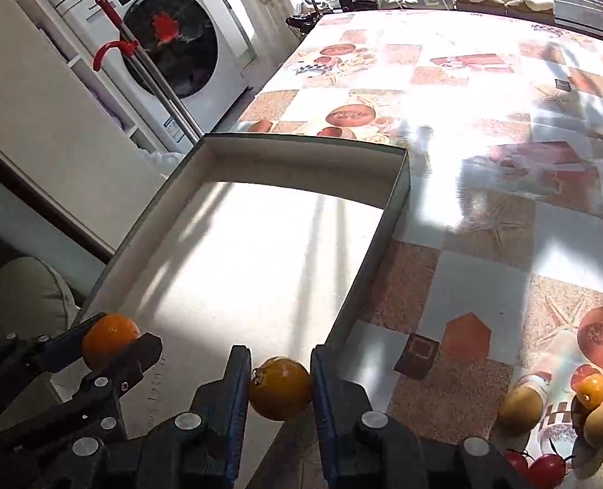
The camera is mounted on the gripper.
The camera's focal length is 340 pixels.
Seen from the camera, the box @ x=265, y=248 lies at a depth of 10 in.
Of the patterned table @ x=481, y=126 and the small yellow-orange fruit @ x=280, y=387, the one sitting further away is the patterned table.
Point x=168, y=294 lies at roughly 10 in from the camera.
In terms of distance to the camera, between point x=133, y=478 and point x=496, y=147 the larger belongs to point x=496, y=147.
Judging by eye, point x=409, y=151 is 11 in from the camera.
How much farther point x=94, y=5 is than point x=64, y=166 from the camera: 6 in.
